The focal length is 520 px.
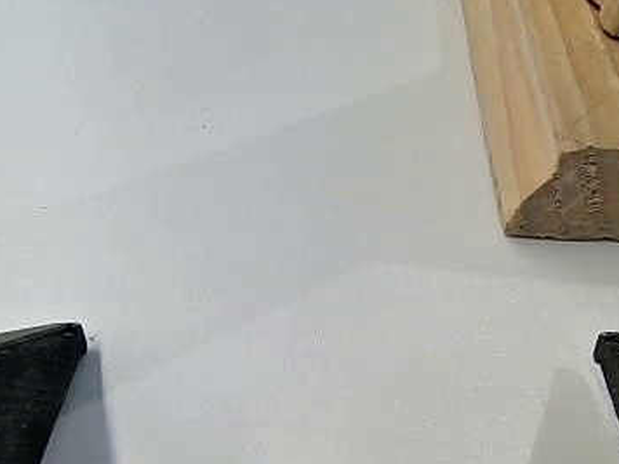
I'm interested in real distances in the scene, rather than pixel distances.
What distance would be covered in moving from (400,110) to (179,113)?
5.6 centimetres

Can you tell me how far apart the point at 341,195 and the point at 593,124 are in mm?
54

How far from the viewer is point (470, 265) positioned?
0.374 feet

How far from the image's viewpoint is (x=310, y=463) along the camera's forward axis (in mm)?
89

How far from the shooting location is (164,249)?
115 millimetres

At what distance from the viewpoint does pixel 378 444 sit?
0.091 metres

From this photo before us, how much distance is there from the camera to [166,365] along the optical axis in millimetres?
100

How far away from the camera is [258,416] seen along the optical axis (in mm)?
94

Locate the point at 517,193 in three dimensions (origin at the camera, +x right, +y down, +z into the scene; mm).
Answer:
(44, -8, 110)

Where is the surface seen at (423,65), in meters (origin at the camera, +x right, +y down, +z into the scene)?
(0.032, -0.046, 0.152)

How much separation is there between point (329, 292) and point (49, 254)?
5.9cm

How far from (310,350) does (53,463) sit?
4.8 cm

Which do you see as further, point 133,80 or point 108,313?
point 133,80

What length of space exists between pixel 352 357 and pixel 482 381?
26mm

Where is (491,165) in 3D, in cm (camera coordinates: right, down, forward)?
(4.5, -1.6, 13.0)

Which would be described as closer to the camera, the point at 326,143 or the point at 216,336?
the point at 216,336

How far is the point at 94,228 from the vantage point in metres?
0.119

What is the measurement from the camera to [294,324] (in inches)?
4.13

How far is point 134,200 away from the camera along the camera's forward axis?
4.87 inches

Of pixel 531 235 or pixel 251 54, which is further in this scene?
pixel 251 54

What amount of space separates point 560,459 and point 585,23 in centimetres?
8.9
